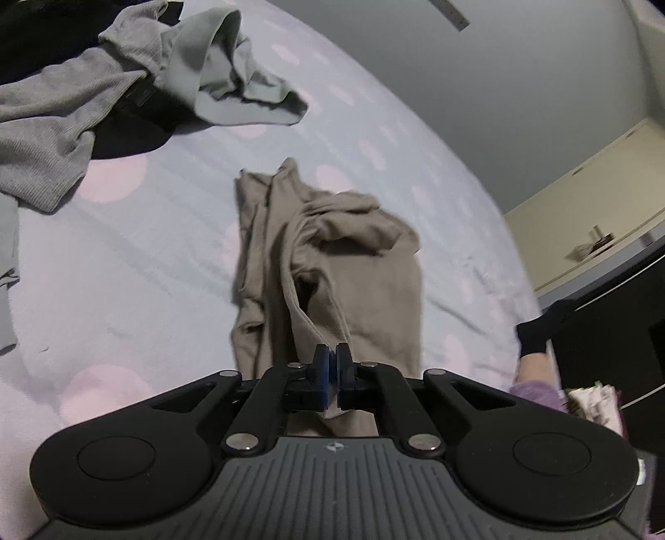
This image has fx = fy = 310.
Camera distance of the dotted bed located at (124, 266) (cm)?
17.1 cm
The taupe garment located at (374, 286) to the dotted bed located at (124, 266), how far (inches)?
8.4 in
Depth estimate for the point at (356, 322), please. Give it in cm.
26.5 cm
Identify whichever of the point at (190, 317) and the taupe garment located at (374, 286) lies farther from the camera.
the taupe garment located at (374, 286)
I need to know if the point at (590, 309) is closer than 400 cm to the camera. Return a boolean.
true
